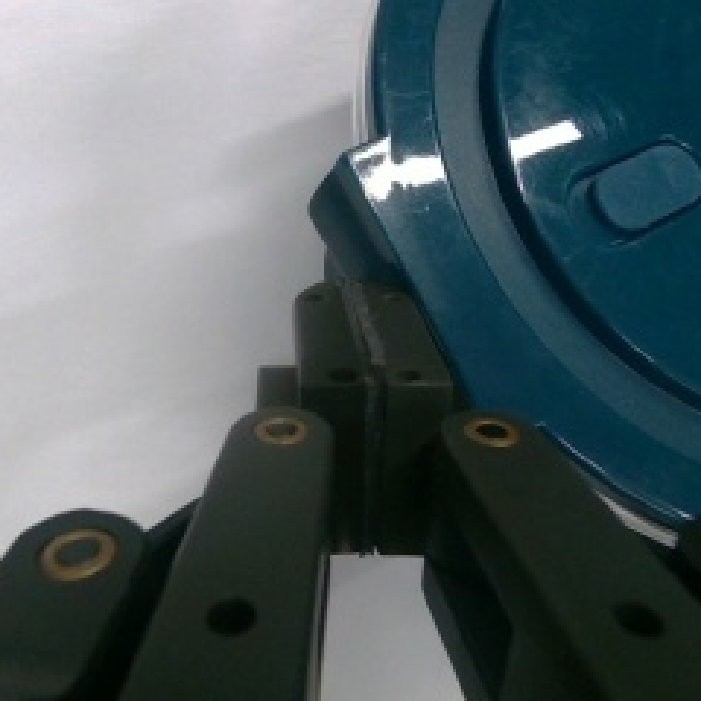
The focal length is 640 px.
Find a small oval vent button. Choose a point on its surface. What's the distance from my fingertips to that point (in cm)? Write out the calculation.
Where the fingertips would meet: at (334, 323), depth: about 10.8 cm
Small oval vent button: at (646, 185), depth: about 10.3 cm
Ahead = object depth - fingertip depth = 10.3 - 10.8 = -0.5 cm
Right of the fingertips: about 5.1 cm
Down from the fingertips: about -2.2 cm
Total distance = sqrt(ahead^2 + right^2 + down^2) = sqrt((-0.5)^2 + 5.1^2 + (-2.2)^2) = 5.6 cm
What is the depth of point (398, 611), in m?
0.148
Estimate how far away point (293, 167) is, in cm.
16.8
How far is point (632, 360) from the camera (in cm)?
10.1
